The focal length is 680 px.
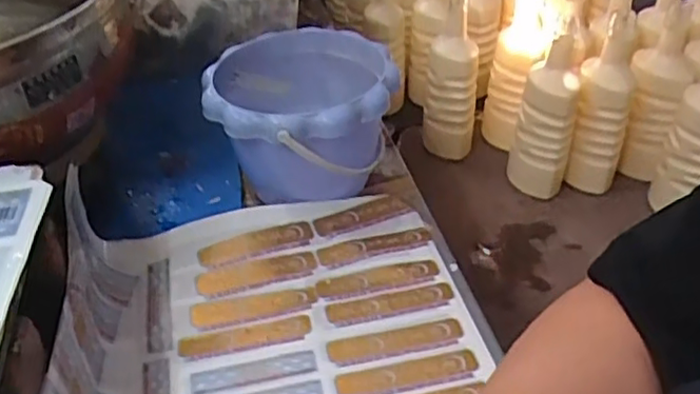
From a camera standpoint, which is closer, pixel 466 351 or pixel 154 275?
pixel 466 351

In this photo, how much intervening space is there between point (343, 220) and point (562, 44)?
51.0 cm

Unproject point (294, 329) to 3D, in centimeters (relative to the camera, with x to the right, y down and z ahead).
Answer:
(-3.9, 9.3, 47.3)

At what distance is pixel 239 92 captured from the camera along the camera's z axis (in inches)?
22.54

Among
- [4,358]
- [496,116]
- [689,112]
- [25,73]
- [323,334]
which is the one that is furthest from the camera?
[496,116]

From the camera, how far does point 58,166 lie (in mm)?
469

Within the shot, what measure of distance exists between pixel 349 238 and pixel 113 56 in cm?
22.3

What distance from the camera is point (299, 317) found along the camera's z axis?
48.0cm

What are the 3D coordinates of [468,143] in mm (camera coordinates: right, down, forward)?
(191, -86, 1109)

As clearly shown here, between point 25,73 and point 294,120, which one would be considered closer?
point 25,73

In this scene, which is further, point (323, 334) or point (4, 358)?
point (323, 334)

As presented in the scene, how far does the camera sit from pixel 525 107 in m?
0.975

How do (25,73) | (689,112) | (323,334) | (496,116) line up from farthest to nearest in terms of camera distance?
(496,116) > (689,112) > (323,334) > (25,73)

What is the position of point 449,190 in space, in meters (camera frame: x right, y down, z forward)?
(0.157, -0.010, 1.080)

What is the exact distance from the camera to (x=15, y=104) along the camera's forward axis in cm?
41.1

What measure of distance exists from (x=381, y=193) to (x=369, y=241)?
0.062 m

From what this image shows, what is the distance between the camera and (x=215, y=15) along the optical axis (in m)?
0.714

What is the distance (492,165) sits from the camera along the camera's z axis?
3.590 feet

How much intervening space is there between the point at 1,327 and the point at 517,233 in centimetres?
75.0

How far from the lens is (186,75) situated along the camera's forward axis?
2.539 feet

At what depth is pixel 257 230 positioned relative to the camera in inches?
21.08

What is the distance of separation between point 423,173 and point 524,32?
266mm

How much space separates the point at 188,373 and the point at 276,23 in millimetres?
462
